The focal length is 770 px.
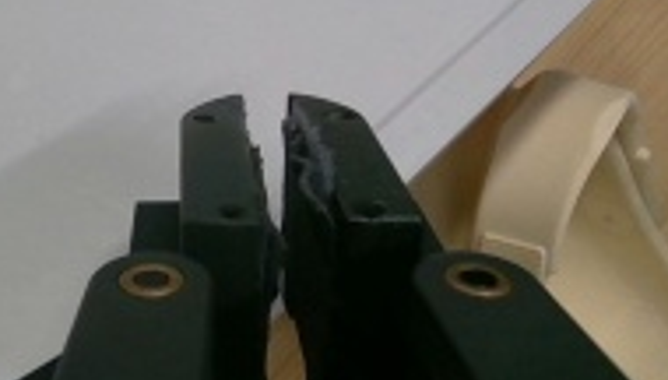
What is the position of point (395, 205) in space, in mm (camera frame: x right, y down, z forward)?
(6, 2, 81)

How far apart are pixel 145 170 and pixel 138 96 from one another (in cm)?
1.6

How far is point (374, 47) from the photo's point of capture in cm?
13.6

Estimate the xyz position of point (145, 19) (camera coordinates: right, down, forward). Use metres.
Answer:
(-0.031, -0.028, 0.122)

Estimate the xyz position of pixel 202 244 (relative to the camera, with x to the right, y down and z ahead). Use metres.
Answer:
(-0.014, 0.006, 0.077)

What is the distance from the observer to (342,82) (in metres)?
0.130

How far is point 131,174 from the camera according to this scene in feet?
0.352

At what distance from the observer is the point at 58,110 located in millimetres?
109

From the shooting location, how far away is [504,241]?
0.721 ft

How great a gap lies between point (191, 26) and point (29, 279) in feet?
0.166

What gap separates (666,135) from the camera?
40.9cm

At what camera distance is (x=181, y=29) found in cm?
12.3

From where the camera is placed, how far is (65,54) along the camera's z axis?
0.373 feet

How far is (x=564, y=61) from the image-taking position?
1.339 feet
